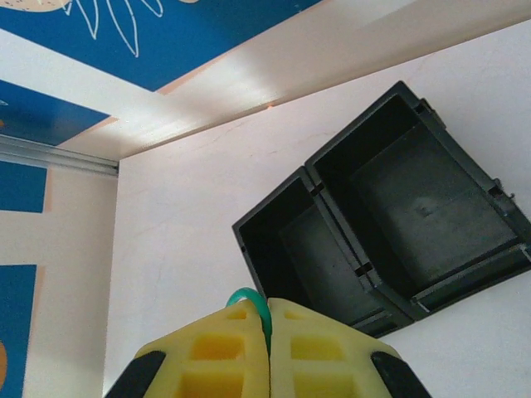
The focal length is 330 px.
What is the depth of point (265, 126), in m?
0.49
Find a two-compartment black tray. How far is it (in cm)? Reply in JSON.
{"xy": [397, 223], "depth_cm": 34.7}
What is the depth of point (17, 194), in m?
0.66
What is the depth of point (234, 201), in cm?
51.0
